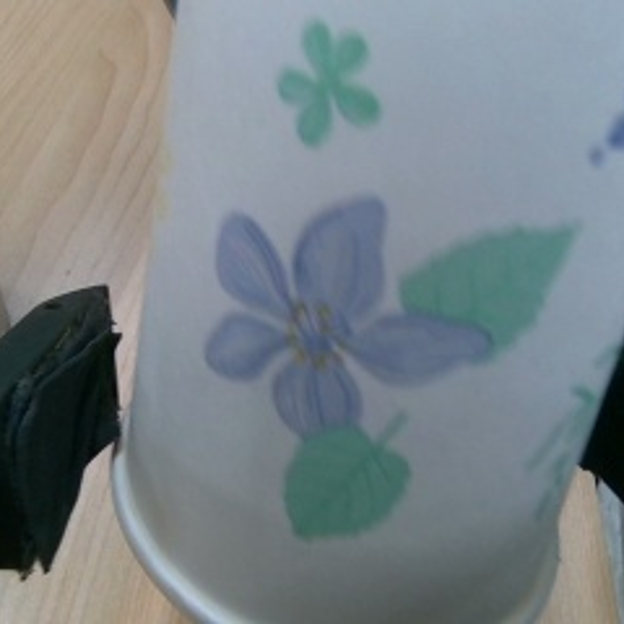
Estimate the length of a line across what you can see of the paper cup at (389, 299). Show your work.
Physical size ≈ 5.1 cm
Endpoints: (153, 266), (621, 332)
Size in pixels = √((621 − 153)² + (332 − 266)²) = 473 px
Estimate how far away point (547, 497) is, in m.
0.067
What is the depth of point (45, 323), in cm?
8.4
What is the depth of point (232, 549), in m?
0.070
